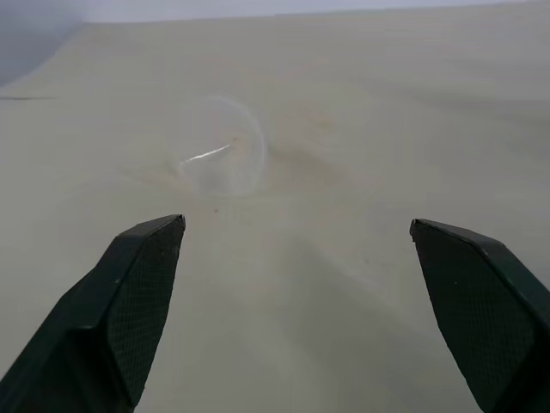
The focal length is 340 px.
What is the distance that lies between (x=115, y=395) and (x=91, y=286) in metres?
0.02

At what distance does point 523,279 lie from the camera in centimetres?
6.4

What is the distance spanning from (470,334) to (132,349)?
0.230 feet

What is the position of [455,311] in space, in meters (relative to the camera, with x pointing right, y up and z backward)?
(0.042, -0.024, -0.077)

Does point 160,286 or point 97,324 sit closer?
point 97,324

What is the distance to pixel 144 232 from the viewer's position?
76 mm

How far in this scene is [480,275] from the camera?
0.07 m

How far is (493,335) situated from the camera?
0.213 feet

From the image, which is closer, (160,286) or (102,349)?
(102,349)

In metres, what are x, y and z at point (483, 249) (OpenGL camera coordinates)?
(0.044, -0.009, -0.071)

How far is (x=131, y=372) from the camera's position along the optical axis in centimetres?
6.5

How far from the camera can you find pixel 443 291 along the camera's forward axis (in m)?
0.08

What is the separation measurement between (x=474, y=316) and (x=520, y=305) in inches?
0.47

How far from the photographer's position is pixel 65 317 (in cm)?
5.6

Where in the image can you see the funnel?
[225, 159]

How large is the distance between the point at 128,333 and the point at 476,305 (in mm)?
71

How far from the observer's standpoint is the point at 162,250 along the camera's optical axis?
0.08 meters
